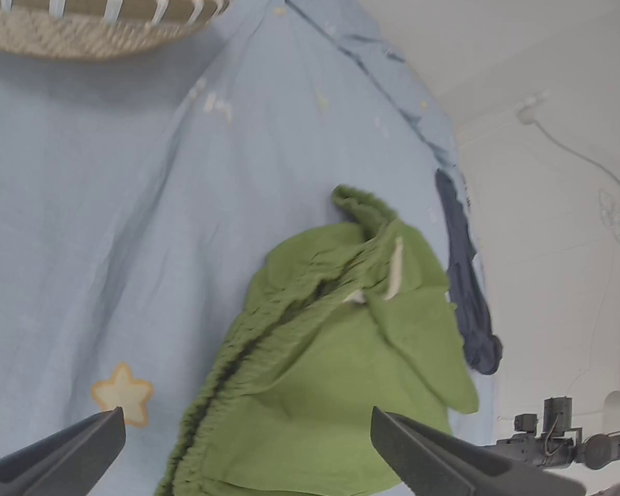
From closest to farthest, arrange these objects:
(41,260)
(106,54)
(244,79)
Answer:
1. (41,260)
2. (106,54)
3. (244,79)

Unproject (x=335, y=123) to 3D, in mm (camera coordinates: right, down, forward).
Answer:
(42, -183, 389)

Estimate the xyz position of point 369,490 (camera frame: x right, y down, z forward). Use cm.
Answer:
(7.0, 22.7, 20.0)

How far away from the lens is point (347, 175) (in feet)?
1.174

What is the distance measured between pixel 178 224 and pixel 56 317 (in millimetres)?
96

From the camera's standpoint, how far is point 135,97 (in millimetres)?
165

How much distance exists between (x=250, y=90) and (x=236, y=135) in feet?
0.257

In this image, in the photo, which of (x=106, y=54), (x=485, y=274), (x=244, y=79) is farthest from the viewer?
(x=485, y=274)

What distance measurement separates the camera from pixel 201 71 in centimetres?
22.4

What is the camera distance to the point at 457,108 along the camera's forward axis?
1.529 m

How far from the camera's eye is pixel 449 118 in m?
1.015

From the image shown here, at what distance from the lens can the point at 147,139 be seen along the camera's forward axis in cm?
16.4

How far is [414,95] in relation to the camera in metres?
0.754

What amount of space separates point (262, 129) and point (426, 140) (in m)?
0.750

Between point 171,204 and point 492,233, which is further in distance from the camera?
point 492,233

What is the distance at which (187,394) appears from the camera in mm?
134

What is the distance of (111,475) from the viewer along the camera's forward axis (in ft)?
0.277

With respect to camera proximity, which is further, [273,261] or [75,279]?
[273,261]

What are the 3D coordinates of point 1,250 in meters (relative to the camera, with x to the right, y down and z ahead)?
(-0.154, -0.005, 0.081)

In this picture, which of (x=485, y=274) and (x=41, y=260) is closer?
(x=41, y=260)

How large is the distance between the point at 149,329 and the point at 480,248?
3.905 feet

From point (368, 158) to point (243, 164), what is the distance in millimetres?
263

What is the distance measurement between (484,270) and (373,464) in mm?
1011
